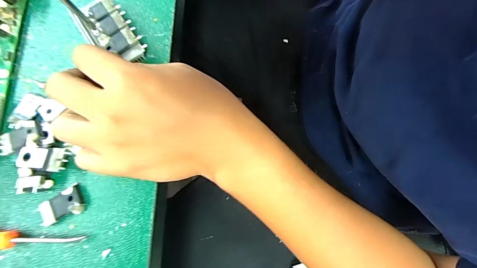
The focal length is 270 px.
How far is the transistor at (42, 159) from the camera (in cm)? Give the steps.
Endpoints: (16, 158), (67, 160)
Real size ≈ 3.6 cm
Apparent size = sqrt((67 - 16)^2 + (160 - 158)^2) = 51 px
Depth = focal length * real size / apparent size = 270 * 3.6 / 51 = 19.1 cm
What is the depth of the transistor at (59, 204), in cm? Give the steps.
Endpoints: (39, 214), (82, 196)
Real size ≈ 3.3 cm
Apparent size = sqrt((82 - 39)^2 + (214 - 196)^2) = 47 px
Depth = focal length * real size / apparent size = 270 * 3.3 / 47 = 19.0 cm
